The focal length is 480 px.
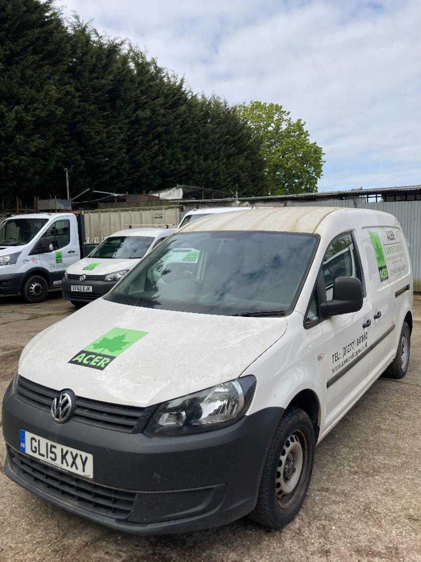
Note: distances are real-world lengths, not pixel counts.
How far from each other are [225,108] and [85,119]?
2122cm

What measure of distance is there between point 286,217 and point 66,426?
2.16 meters

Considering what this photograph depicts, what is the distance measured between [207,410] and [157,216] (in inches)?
581

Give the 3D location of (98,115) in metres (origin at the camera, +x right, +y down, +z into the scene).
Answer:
(-5.77, -8.51, 24.78)

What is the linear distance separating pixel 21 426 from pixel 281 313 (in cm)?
153

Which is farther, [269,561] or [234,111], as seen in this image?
[234,111]

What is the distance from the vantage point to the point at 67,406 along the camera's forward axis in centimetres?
233

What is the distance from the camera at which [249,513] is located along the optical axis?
2490 millimetres

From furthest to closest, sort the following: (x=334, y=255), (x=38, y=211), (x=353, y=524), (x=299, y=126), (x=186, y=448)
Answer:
(x=299, y=126) → (x=38, y=211) → (x=334, y=255) → (x=353, y=524) → (x=186, y=448)

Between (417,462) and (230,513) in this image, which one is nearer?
(230,513)

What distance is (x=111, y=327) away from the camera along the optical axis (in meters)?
2.86

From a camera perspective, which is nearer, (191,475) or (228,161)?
(191,475)

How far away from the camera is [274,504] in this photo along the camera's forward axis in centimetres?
247

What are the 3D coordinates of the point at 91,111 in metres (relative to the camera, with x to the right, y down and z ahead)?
(-5.90, -8.40, 24.00)

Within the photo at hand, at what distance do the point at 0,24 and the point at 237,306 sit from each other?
20.2 meters

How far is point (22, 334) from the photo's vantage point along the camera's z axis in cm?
747

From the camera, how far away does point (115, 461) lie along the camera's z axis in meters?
2.16

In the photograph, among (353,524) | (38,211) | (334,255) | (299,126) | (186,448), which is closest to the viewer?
(186,448)

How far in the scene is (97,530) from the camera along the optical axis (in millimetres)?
2611

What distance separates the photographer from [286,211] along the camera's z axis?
3799 millimetres

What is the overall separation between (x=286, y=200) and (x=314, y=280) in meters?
14.6

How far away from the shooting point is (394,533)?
2.60m

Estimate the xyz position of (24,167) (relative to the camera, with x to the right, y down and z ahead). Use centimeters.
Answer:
(-733, -445, 1897)
